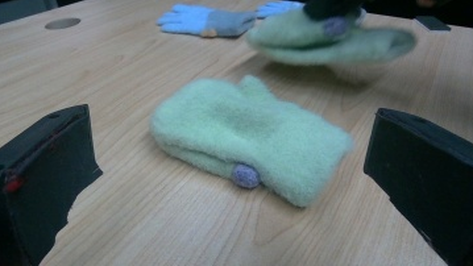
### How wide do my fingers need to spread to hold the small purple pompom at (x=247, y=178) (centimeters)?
1.4

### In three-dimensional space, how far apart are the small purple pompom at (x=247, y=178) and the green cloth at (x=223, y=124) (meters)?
0.036

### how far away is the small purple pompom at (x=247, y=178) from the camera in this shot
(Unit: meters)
0.153

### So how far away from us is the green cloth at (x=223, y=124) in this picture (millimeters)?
172

